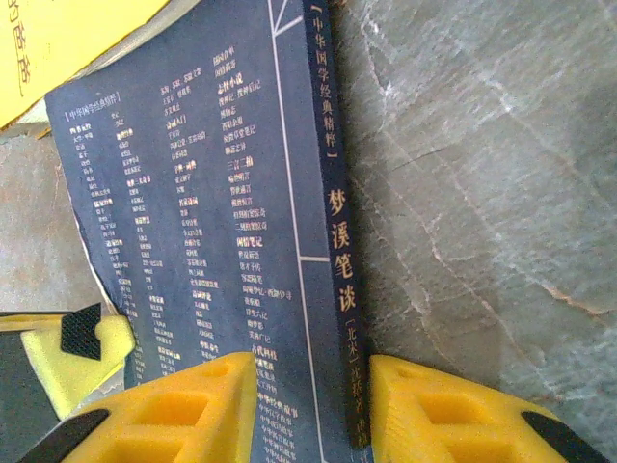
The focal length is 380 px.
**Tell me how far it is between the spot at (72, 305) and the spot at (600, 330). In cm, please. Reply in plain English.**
roughly 25.6 cm

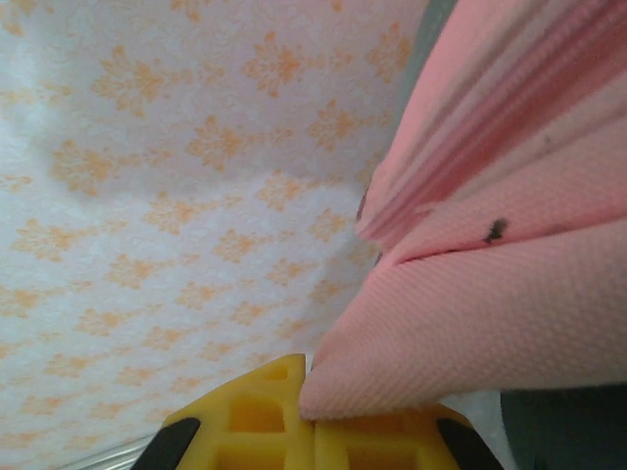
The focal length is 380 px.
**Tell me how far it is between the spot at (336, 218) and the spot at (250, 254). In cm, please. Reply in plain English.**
roughly 12.2 cm

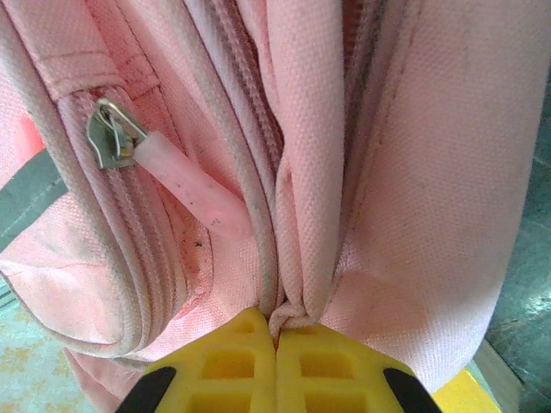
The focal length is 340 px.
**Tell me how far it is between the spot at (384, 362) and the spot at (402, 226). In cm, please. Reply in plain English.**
roughly 2.9 cm

